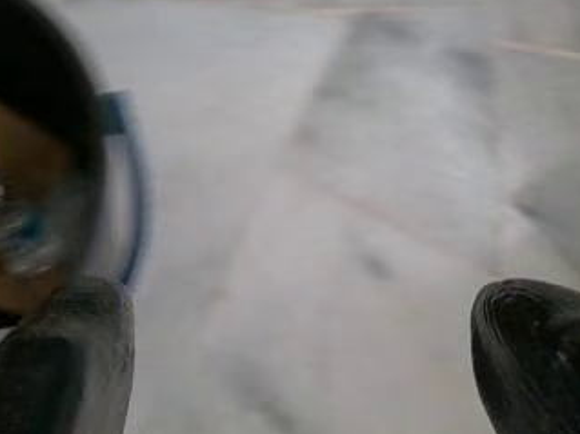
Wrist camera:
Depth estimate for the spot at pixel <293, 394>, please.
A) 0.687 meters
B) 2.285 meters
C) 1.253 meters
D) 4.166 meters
A
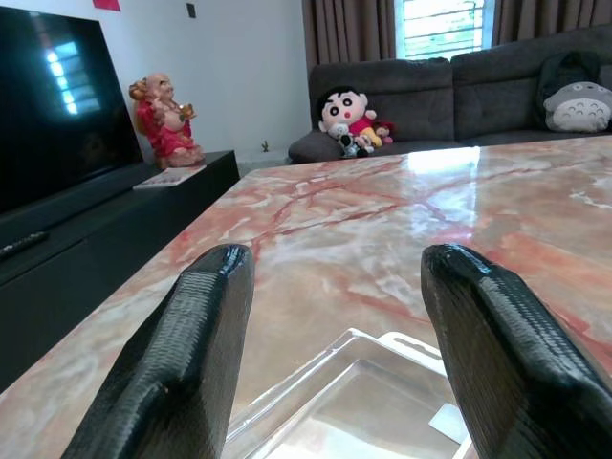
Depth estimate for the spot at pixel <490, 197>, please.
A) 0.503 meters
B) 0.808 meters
A
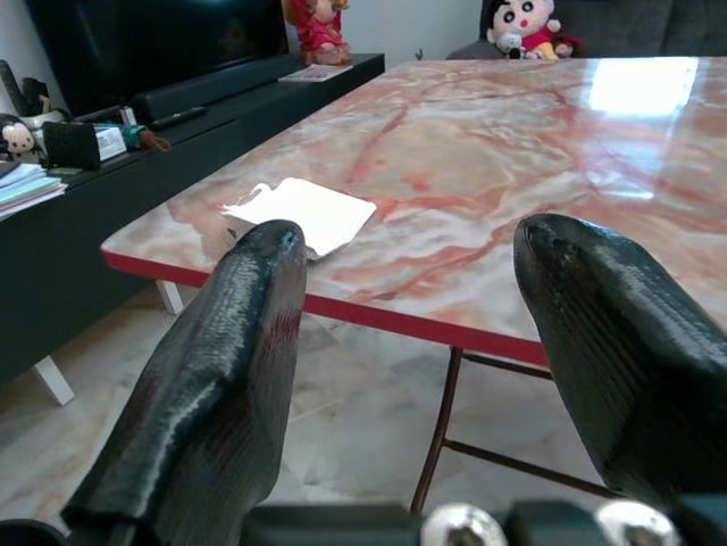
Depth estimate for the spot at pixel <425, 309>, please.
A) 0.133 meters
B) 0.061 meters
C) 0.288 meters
C
